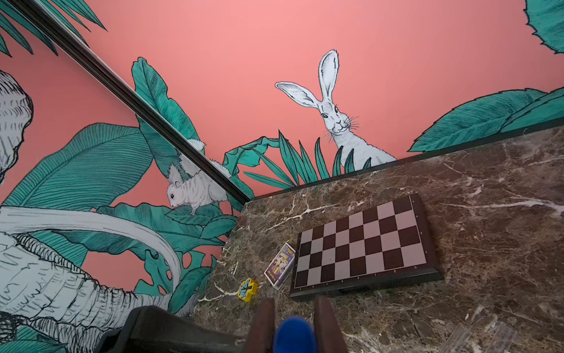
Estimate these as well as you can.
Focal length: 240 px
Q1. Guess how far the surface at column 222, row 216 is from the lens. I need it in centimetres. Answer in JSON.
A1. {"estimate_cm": 93.9}

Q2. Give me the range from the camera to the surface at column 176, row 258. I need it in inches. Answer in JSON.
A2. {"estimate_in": 31.3}

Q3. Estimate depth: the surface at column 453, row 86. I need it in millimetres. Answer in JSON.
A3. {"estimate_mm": 433}

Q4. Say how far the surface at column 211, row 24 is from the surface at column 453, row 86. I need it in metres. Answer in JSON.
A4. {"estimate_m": 0.514}

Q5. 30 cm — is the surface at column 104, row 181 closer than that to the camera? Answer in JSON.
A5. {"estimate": false}

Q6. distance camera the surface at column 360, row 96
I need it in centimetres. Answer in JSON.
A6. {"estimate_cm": 51.7}

